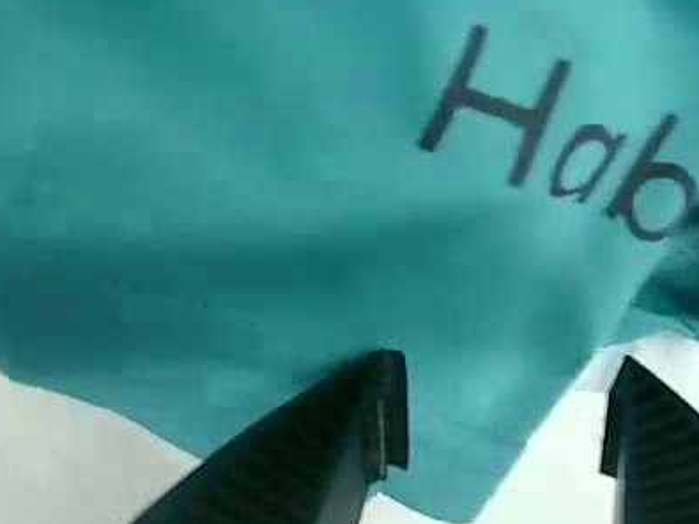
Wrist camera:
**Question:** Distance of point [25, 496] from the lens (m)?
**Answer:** About 0.227 meters from the camera.

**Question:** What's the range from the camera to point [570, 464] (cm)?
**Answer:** It's roughly 20.4 centimeters from the lens.

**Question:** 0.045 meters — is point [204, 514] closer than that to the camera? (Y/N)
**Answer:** N

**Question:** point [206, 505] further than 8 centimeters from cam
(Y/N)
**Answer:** Y

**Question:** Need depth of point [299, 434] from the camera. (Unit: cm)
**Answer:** Estimated at 11.4 centimeters.

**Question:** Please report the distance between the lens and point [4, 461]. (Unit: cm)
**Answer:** Looks like 22.3 centimeters.

